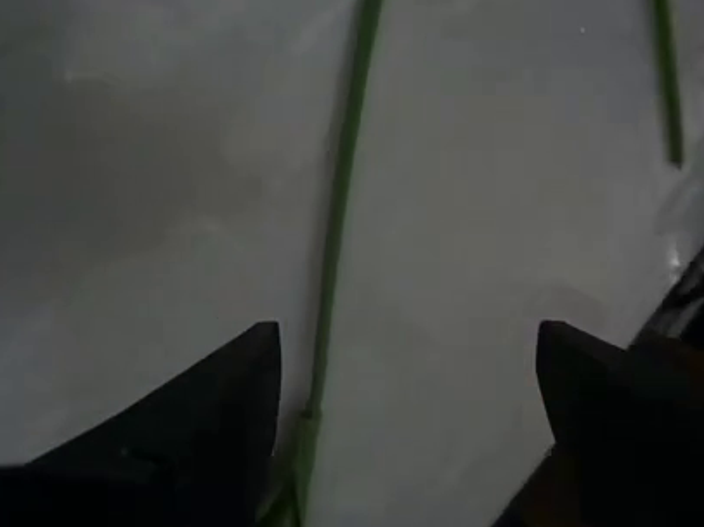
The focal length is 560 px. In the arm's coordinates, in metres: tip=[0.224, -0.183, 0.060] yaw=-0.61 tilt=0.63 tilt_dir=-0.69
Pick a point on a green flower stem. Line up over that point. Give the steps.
Green flower stem: at (344, 189)
Spot straight below the gripper: (261, 242)
Offset right in the picture ~ 0.026 m
Offset up in the picture ~ 0.012 m
Picture right, in the arm's axes = (cos(yaw), sin(yaw)) = (cos(-0.61), sin(-0.61)) = (0.820, -0.573)
Picture up, in the arm's axes = (-sin(yaw), cos(yaw)) = (0.573, 0.820)
Move = offset right * picture right + offset up * picture up = 0.026 * (0.820, -0.573) + 0.012 * (0.573, 0.820) = (0.028, -0.005) m
New position = tip + move = (0.224, -0.183) + (0.028, -0.005) = (0.252, -0.188) m
Distance to move = sqrt(0.028**2 + (-0.005)**2) = 0.028 m
Lined up already (within 0.02 m)? 0.028 >= 0.02, so no
